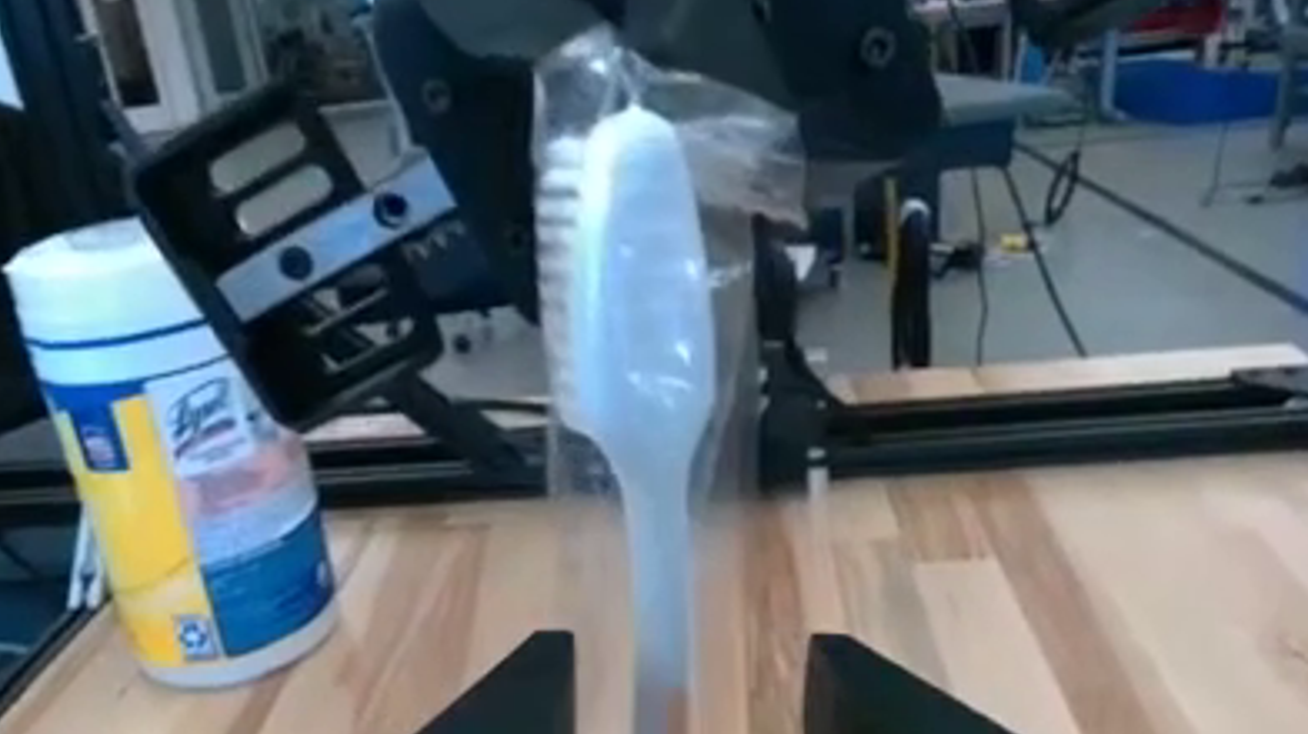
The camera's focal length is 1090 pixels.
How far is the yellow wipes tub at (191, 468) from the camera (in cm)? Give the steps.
Actual size: about 22.0 cm
Opposite edges: (105, 223), (258, 675)
Size in the image = sqrt((258 - 105)^2 + (675 - 223)^2) = 477 px
Depth = focal length * actual size / size in the image = 1090 * 22.0 / 477 = 50.3 cm
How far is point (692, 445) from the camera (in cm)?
10.0
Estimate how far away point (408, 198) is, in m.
0.19
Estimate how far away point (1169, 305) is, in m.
3.42
